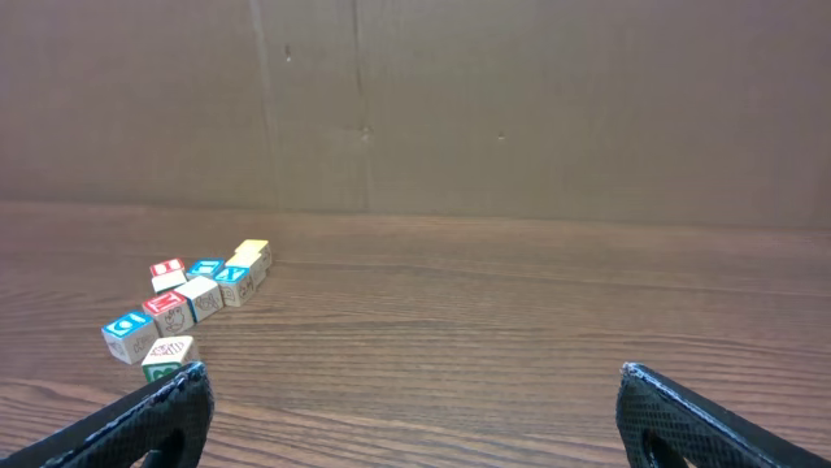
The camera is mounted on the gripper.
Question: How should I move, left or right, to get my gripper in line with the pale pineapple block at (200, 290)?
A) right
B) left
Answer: B

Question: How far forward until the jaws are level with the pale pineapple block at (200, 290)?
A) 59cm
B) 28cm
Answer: B

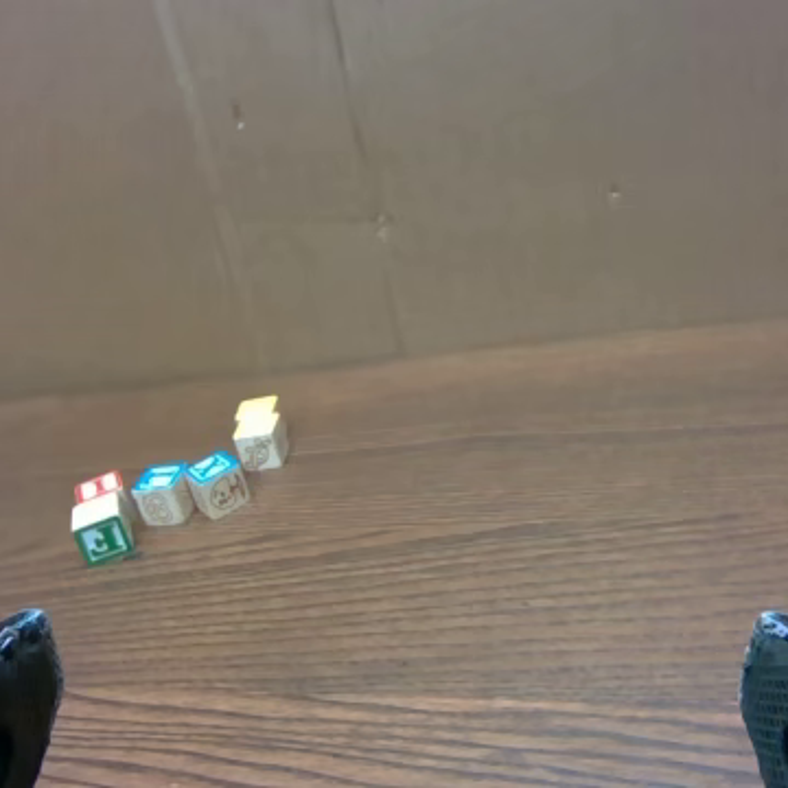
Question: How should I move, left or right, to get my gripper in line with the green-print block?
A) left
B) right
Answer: A

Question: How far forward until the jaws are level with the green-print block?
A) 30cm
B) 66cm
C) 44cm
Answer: A

